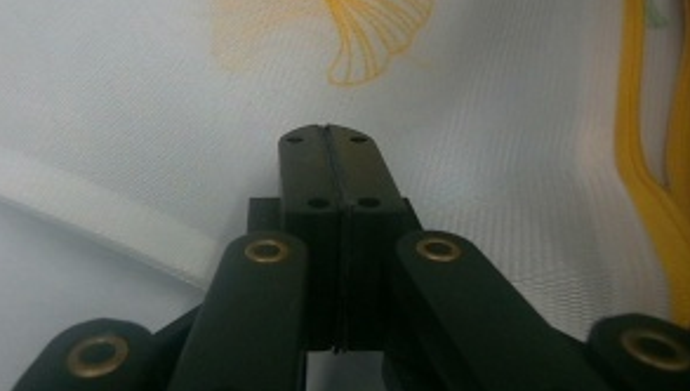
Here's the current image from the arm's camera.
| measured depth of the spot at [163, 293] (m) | 0.102 |
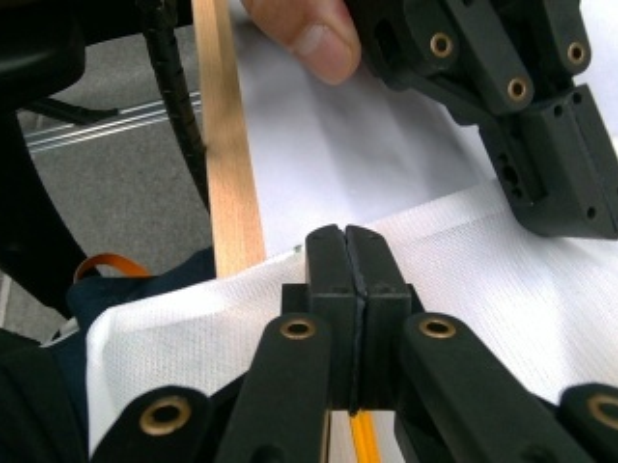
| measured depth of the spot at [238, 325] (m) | 0.108 |
